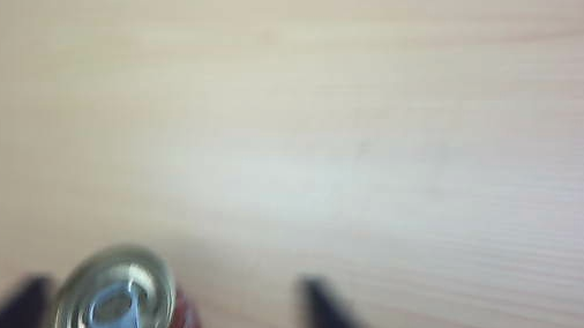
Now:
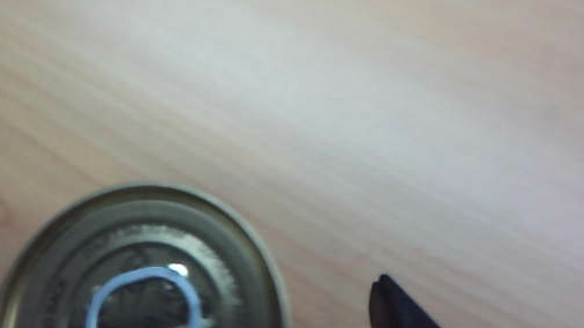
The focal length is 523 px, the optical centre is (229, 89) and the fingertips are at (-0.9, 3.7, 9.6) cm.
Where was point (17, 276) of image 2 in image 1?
[61, 293]
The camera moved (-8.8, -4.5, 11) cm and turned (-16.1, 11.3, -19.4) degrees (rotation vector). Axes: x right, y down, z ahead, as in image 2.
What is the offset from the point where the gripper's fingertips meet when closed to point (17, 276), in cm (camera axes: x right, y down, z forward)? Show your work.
Same point in image 1: (61, 293)
Lens distortion: small
With the camera's turn undone = (61, 293) rotated by (16.1, -11.3, 19.4) degrees = (-86, 64)
Disparity in y = 64 - 276 = -212 px
Pixels from centre = 64 - 89 = -25 px
Depth = (focal length · move down - pixels from centre · move ahead) / disparity = (523 · (-4.5) - (-25) · 11) / (-212) = (-2353.5 - (-275)) / (-212) = -2078.5 / (-212) = 9.8 cm
Right of the camera = (x - centre x) · depth / focal length = (17 - 229) · 9.8 / 523 = -4.0 cm
Down from the camera = (y - centre y) · depth / focal length = (276 - 89) · 9.8 / 523 = 3.5 cm
Offset = (right, down, depth) - fingertips = (-4.0, 3.5, 9.8) - (-0.9, 3.7, 9.6) = (-3.1, -0.2, 0.2) cm
Would the fingertips close on that exact spot? maybe
